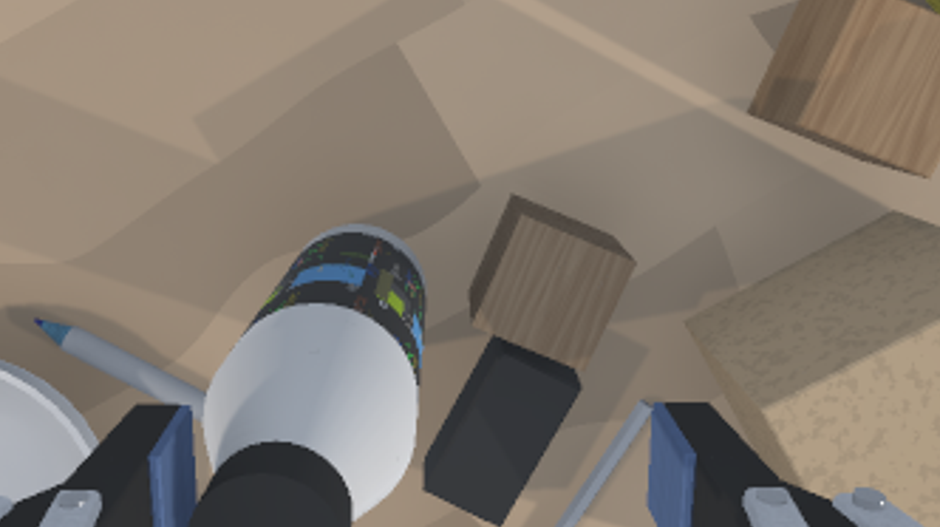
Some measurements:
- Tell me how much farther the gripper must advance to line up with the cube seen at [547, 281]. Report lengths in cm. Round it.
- I'd say 11 cm.
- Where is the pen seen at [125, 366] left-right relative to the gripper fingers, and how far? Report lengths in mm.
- Roughly 112 mm left.
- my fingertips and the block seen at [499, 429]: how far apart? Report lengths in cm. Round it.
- Looks like 14 cm.
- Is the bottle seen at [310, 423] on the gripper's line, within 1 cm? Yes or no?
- No
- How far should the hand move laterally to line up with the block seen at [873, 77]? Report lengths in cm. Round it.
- For the block seen at [873, 77]: 14 cm right.
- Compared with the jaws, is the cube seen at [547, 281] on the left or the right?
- Right.
